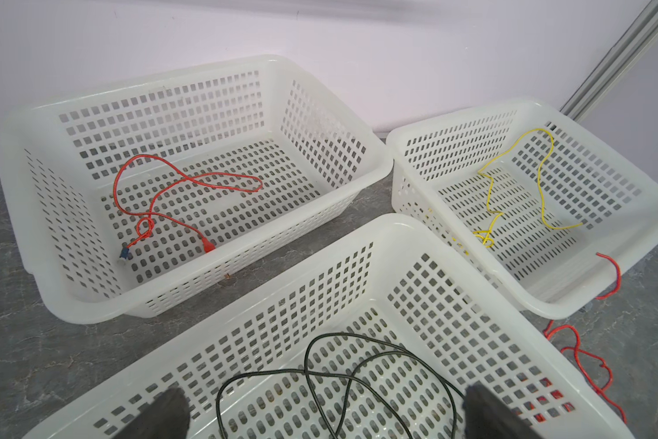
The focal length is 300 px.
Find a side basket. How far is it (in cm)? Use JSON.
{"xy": [245, 116], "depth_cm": 45.7}
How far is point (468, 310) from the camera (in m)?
0.278
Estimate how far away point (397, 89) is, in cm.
53.5
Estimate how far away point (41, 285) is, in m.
0.208
